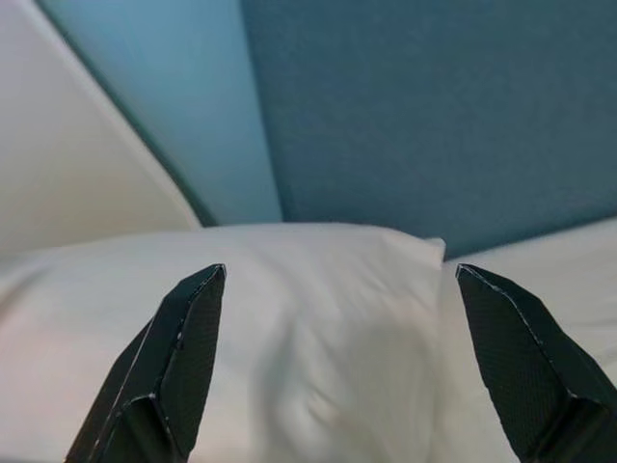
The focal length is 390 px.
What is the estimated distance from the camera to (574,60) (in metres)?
0.312

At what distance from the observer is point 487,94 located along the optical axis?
1.066 ft

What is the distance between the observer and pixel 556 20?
293 millimetres

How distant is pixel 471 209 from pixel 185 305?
380mm

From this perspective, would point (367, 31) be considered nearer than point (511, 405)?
No

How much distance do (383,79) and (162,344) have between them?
0.287m

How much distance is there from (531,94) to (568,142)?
7.0 centimetres

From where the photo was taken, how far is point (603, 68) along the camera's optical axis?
31.8cm

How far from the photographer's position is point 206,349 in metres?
0.095

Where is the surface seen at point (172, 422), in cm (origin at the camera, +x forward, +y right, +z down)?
(7.3, -2.6, 3.7)

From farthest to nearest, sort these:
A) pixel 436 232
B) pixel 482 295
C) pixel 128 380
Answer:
pixel 436 232 → pixel 482 295 → pixel 128 380

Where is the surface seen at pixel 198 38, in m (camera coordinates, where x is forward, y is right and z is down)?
(0.362, -0.103, -0.176)

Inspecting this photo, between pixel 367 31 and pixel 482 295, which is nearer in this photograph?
pixel 482 295

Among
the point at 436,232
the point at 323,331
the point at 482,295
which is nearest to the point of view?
the point at 482,295

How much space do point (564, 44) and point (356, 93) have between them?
165mm

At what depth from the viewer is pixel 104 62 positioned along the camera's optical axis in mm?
367

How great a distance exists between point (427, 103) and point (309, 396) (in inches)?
9.67

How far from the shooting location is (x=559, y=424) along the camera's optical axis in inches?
2.74

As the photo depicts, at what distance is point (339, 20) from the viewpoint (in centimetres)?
28.2

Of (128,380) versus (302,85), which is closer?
(128,380)

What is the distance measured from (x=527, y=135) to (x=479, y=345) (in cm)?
31.5

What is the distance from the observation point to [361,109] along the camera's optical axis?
327 mm

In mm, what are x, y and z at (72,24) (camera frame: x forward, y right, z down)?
(342, -207, -178)
